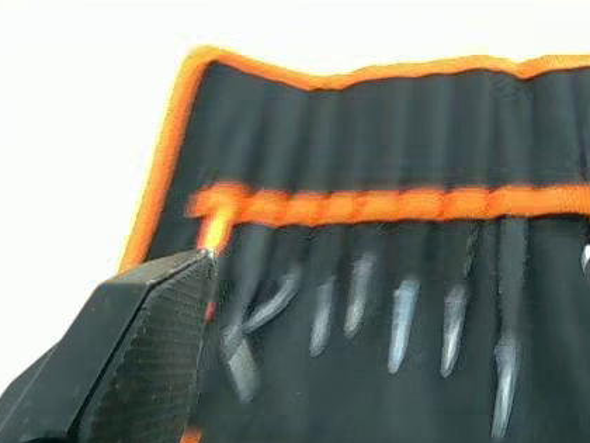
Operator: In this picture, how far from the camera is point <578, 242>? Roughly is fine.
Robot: 17 centimeters.
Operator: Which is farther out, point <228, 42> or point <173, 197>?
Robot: Point <228, 42>.
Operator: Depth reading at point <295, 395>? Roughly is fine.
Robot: 17 centimeters.
